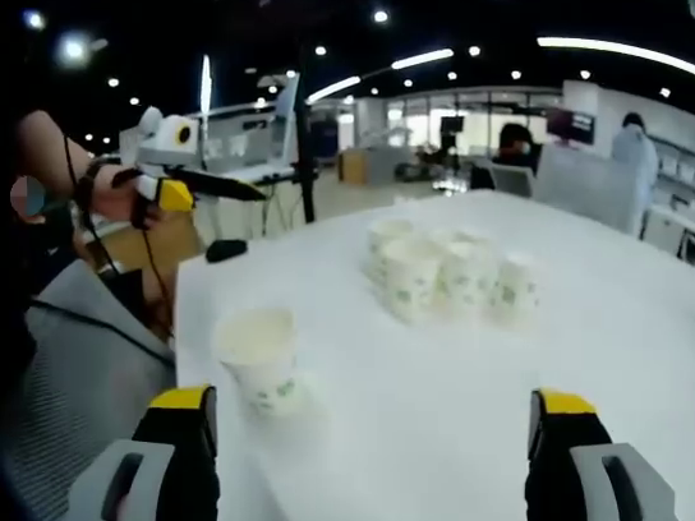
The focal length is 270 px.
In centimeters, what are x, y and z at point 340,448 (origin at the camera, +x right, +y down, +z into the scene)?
(-0.9, 14.6, 17.4)

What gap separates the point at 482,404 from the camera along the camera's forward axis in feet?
0.63

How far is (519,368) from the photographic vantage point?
221 mm

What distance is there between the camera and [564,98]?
290.3cm

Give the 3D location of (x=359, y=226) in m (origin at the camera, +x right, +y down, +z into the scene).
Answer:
(0.029, -0.083, 0.664)

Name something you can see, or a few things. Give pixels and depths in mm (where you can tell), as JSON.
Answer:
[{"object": "white table", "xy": [435, 396], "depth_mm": 212}, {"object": "grey chair", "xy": [70, 358]}, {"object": "lone white paper cup", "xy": [258, 358], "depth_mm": 172}]

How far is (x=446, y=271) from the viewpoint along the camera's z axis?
29.4 centimetres

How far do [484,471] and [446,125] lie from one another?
4.95 m

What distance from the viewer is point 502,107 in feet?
13.59

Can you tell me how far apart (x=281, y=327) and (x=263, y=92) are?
20.690 feet

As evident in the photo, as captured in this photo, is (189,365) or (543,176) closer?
(189,365)

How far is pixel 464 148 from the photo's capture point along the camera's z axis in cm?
475.0

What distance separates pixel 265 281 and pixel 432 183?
207.75 inches

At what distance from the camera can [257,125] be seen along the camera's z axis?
5251 millimetres

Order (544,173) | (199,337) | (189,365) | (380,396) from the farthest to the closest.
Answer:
(544,173), (199,337), (189,365), (380,396)

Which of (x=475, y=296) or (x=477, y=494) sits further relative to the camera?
(x=475, y=296)

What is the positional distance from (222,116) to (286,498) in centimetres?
646.8

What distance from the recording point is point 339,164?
17.604ft
